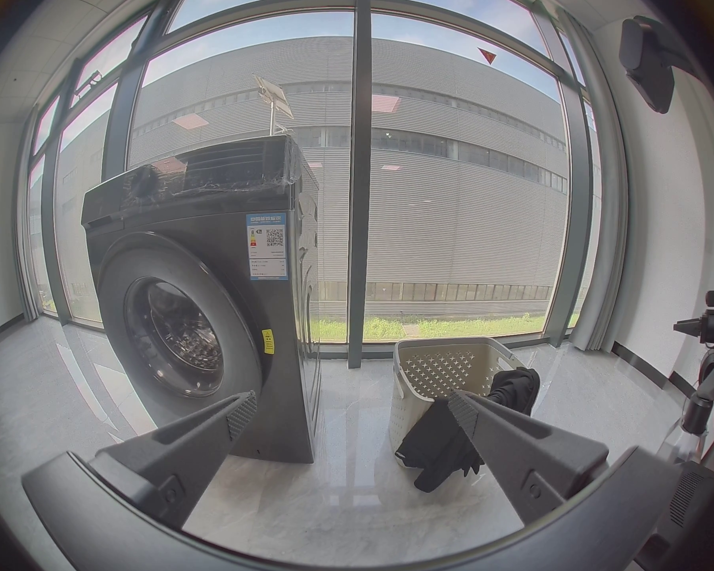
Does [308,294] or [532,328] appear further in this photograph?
[532,328]

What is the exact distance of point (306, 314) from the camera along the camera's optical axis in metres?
0.457

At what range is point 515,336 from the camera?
1201mm

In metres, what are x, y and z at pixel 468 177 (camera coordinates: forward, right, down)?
(0.895, 0.561, -0.540)

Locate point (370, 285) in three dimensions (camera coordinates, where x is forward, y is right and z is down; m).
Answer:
(1.025, 0.068, -0.001)

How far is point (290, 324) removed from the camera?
1.151ft

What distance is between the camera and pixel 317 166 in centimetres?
82.9

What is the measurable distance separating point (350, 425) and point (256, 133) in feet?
4.255

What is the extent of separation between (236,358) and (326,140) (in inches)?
35.86

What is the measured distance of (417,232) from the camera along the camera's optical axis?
3.160ft

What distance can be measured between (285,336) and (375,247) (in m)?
0.708

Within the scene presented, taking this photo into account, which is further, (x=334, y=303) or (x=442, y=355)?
(x=334, y=303)

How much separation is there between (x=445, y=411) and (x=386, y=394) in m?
0.491

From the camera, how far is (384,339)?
3.679 ft

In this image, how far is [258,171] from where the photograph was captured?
26.8 centimetres

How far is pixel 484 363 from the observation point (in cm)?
63.6

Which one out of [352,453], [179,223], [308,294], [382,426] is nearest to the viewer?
[179,223]

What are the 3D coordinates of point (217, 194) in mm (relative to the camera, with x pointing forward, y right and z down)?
(268, -217, -146)

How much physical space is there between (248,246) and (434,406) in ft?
1.588

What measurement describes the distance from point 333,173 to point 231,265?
71.0 centimetres

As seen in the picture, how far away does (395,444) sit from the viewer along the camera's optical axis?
0.544 m

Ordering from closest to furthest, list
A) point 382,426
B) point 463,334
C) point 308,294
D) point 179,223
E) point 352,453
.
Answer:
point 179,223, point 308,294, point 352,453, point 382,426, point 463,334

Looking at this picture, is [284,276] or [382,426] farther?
[382,426]
